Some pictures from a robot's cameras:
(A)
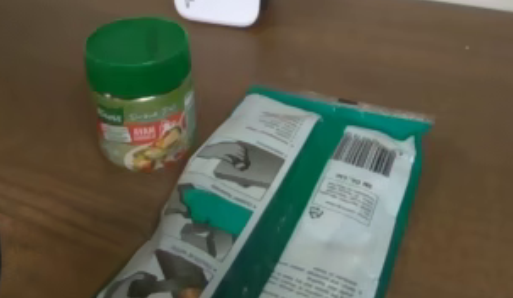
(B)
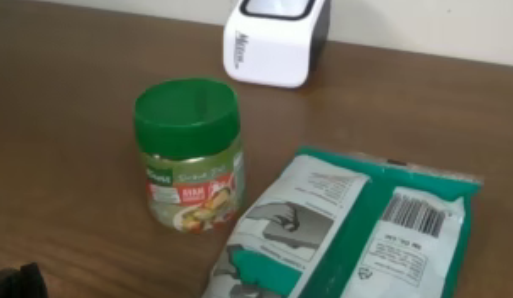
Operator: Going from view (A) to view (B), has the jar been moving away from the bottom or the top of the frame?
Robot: The top
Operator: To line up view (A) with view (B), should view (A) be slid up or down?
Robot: Down
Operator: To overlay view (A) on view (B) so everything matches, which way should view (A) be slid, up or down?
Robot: Down
